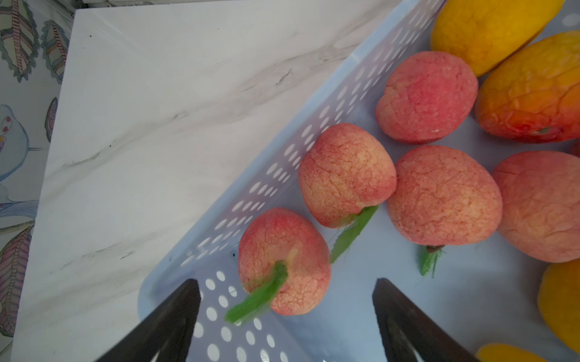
Input: If the green leaf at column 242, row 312 were exchanged with the yellow fruit at column 480, row 29, would the green leaf have to travel rightward in the camera's view?
Output: yes
Input: If the robot visits the yellow fruit at column 480, row 29 first and then the green leaf, which way does it travel between them, left or right?
Output: left
Input: Would pulling the fruit basket at column 478, row 299 to the left bring it closer to the centre of the photo?
Output: yes
Input: Which vertical edge of the picture, right or left, is nearest to the fruit basket at column 478, row 299?
Output: right
